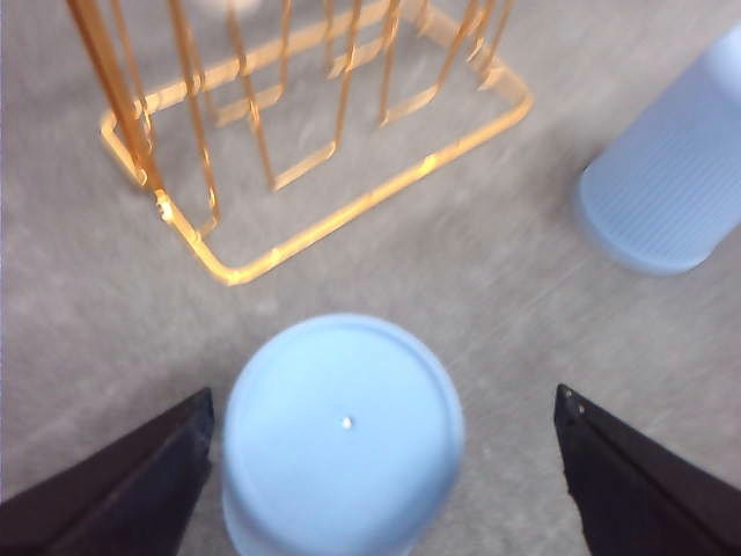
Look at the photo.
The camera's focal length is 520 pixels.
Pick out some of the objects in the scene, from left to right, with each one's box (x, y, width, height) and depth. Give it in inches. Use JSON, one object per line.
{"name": "gold wire rack", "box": [67, 0, 466, 285], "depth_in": 12.5}
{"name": "light blue cup", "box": [223, 315, 241, 241], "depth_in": 4.9}
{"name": "light blue cup", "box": [575, 24, 166, 251], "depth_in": 10.2}

